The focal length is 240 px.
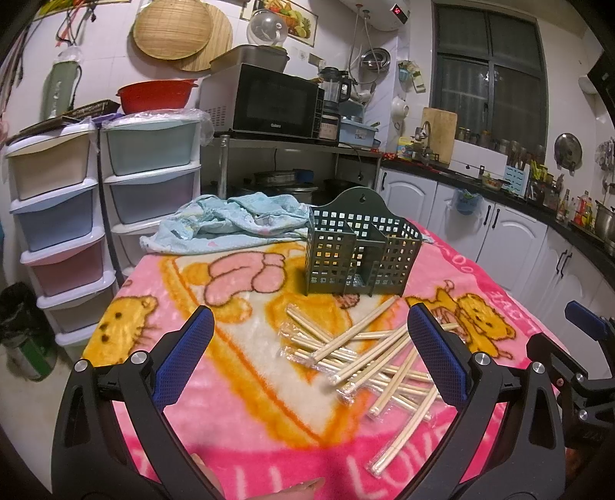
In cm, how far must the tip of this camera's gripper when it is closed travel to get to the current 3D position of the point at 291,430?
14.0

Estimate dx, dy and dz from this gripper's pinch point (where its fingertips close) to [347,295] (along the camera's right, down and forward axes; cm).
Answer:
(6.5, 4.7, 24.3)

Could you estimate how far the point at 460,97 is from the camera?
1.518 meters

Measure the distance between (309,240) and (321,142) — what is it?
885mm

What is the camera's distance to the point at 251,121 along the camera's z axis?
74.3 cm

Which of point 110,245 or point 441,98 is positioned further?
point 441,98

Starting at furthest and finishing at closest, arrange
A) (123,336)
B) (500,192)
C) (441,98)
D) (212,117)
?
(441,98) > (500,192) > (212,117) > (123,336)

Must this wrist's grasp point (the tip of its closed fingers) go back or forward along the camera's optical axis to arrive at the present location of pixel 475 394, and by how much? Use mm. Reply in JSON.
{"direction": "back", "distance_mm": 84}

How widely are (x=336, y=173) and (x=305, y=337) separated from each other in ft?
5.455

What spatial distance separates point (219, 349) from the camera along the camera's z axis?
24.4cm

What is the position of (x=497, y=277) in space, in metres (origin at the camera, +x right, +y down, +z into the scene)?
(1.238, 0.211, 1.162)

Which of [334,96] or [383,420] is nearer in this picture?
[383,420]

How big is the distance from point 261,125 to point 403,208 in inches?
44.45

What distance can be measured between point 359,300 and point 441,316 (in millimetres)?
147

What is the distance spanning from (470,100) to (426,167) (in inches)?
41.94

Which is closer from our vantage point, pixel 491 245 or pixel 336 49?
pixel 491 245

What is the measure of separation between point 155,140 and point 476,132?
7.254 ft

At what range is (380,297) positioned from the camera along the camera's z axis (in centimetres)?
37.7

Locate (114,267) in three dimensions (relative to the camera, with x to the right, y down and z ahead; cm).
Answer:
(-67.0, 7.9, 62.2)

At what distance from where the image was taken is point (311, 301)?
13.74 inches

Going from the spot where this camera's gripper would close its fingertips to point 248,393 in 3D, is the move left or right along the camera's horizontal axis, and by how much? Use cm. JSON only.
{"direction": "left", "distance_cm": 5.9}

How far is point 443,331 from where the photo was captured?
0.081 metres

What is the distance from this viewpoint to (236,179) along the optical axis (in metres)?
1.179

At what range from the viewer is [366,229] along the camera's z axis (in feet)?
1.321

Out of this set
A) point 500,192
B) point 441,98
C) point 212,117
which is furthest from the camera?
point 441,98

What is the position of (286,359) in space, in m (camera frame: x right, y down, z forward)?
(-0.024, 0.130, 0.247)

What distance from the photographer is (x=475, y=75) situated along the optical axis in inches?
51.80
